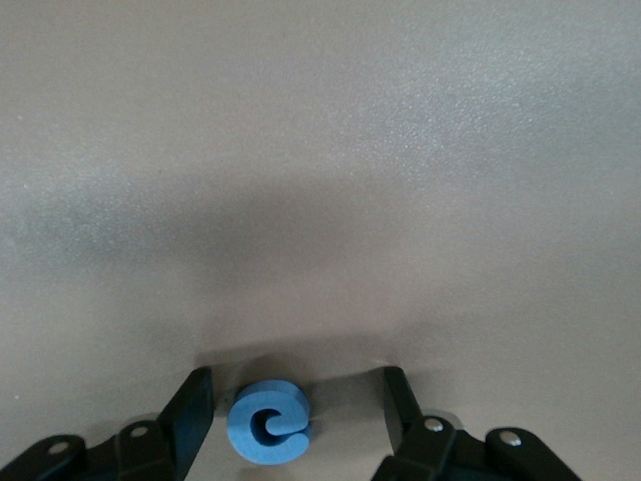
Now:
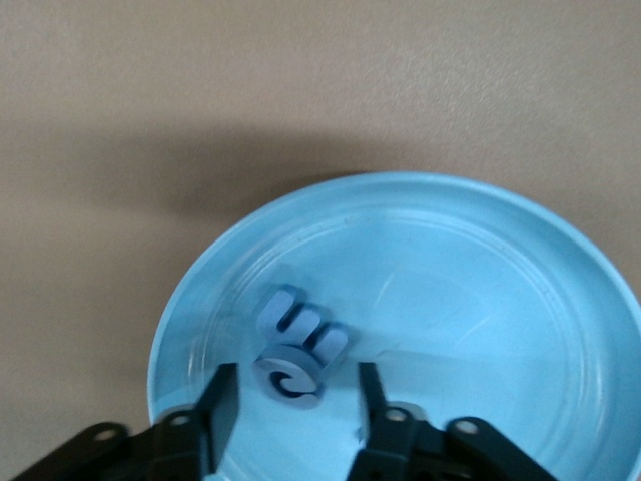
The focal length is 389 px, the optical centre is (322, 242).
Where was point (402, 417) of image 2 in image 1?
on the gripper
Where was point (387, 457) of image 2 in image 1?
on the gripper
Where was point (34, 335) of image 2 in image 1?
out of view
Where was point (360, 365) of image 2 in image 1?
on the gripper
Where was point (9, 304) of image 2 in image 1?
out of view
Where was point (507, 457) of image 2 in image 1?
on the gripper
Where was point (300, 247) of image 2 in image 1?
out of view
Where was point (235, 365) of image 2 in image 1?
on the gripper
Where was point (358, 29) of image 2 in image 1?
out of view
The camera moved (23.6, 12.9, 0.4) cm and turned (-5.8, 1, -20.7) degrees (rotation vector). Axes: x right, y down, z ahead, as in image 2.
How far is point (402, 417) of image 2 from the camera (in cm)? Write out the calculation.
Match in image 1: it moves with the camera, so can't triangulate
Depth by eye: about 11.3 cm
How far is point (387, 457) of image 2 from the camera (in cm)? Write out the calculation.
Match in image 1: it moves with the camera, so can't triangulate
Depth by eye: about 9.0 cm
